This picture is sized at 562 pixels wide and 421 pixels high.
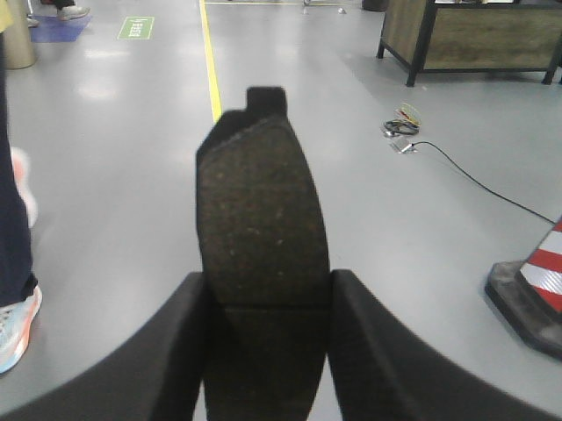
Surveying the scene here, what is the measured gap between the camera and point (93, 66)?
3117 millimetres

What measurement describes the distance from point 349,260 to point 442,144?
113.1 centimetres

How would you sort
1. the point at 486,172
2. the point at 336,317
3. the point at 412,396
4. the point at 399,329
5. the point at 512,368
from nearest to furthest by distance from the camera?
the point at 412,396
the point at 399,329
the point at 336,317
the point at 512,368
the point at 486,172

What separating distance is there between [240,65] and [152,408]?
10.946 ft

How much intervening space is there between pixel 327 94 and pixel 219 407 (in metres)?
2.852

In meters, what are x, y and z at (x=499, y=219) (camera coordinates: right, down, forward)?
(0.957, 0.117, 1.820)

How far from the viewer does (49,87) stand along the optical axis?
2.765 m

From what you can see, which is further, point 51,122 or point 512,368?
point 51,122

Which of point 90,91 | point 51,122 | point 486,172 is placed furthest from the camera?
point 90,91

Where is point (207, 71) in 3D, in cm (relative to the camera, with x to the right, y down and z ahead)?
(-44.5, -86.3, 310.7)

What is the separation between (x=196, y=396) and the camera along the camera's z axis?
0.109 metres

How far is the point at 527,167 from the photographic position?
2182mm

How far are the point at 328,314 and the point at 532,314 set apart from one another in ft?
4.871

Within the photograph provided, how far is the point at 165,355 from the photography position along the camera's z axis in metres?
0.079

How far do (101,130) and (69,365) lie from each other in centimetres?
142.9

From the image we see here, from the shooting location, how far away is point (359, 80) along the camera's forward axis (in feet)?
10.191

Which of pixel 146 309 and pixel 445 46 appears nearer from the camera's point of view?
pixel 146 309

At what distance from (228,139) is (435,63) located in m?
3.200

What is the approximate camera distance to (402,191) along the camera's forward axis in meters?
1.960

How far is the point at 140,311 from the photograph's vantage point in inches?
52.53

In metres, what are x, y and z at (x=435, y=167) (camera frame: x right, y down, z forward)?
(0.819, -0.122, 2.144)

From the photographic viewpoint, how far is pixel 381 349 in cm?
8.2

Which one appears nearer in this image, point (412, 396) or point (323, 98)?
point (412, 396)
